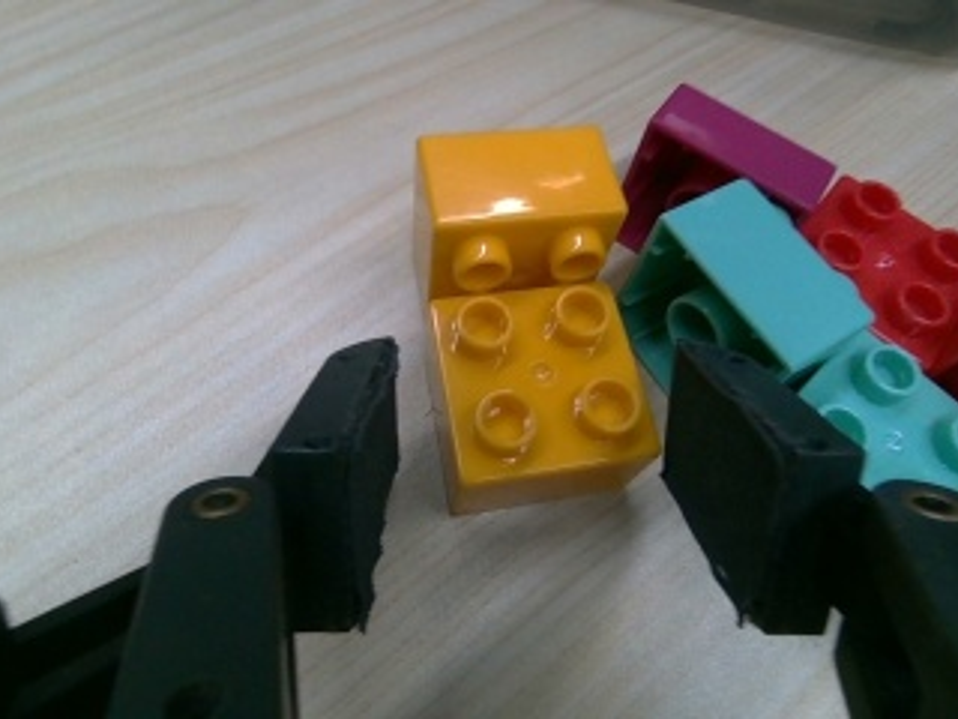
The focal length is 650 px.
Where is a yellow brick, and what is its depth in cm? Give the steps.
Position in the image: (519, 202)
Edge pixels: (418, 218), (625, 204)
Size in the image = √((625 - 418)² + (218 - 204)²) = 207 px
True size ≈ 3.3 cm
Depth = focal length · true size / size in the image = 650 · 3.3 / 207 = 10.4 cm
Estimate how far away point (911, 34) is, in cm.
17.1
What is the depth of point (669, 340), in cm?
12.7
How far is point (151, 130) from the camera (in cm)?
14.2
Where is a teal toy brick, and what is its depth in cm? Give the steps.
Position in the image: (731, 289)
Edge pixels: (661, 216), (789, 375)
Size in the image = √((789 - 661)² + (375 - 216)²) = 204 px
True size ≈ 3.1 cm
Depth = focal length · true size / size in the image = 650 · 3.1 / 204 = 9.9 cm
